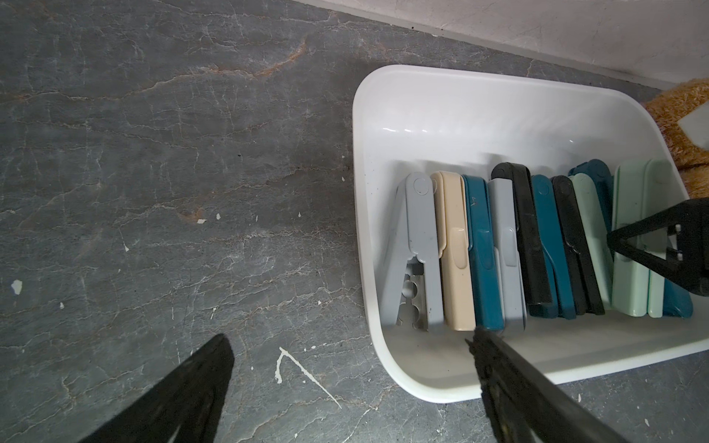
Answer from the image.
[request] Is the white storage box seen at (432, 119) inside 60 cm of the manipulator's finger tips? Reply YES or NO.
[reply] YES
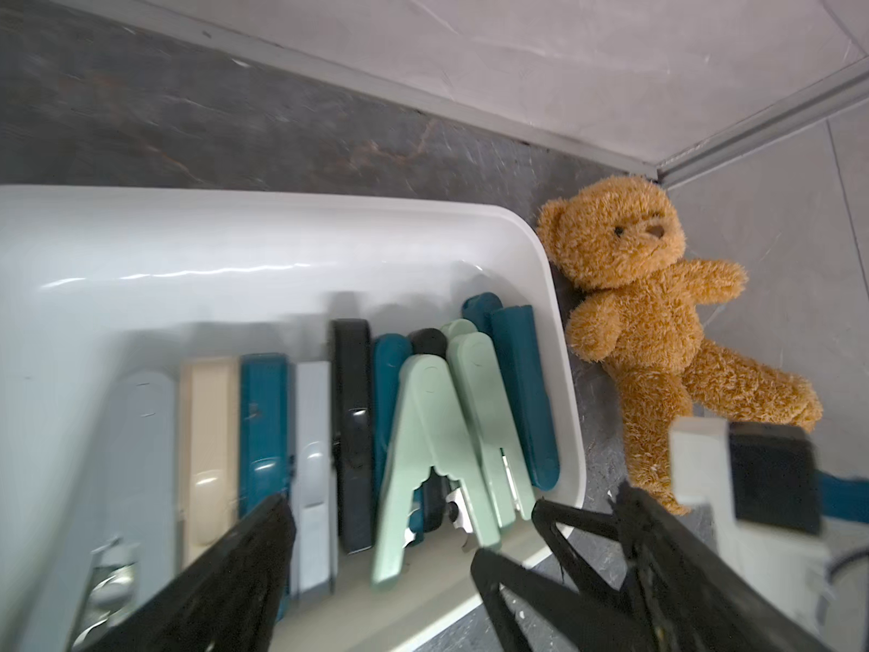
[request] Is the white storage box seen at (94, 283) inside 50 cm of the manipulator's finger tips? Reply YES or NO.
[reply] YES
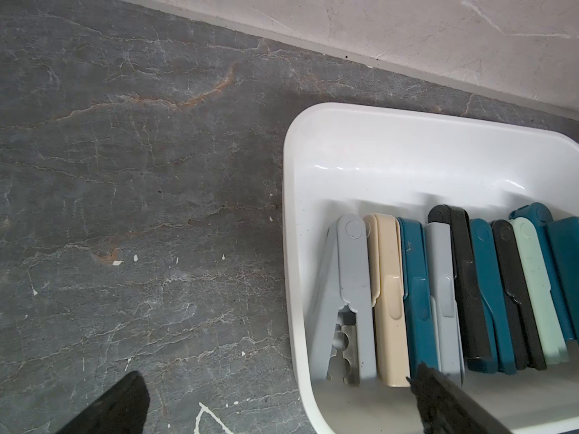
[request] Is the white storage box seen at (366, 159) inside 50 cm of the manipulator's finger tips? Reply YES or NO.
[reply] YES
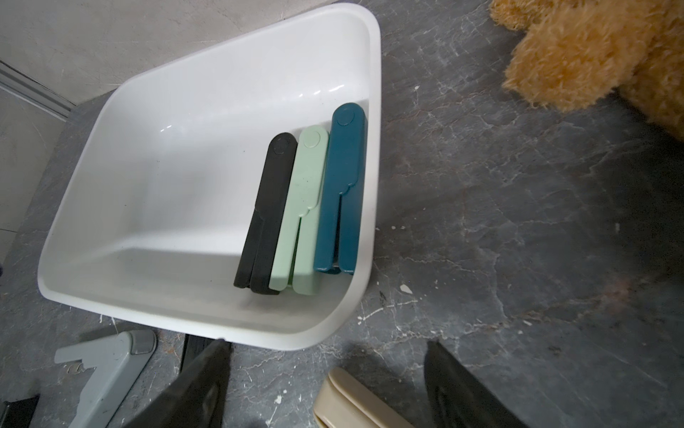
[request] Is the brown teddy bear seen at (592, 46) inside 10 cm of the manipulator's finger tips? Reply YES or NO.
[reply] NO
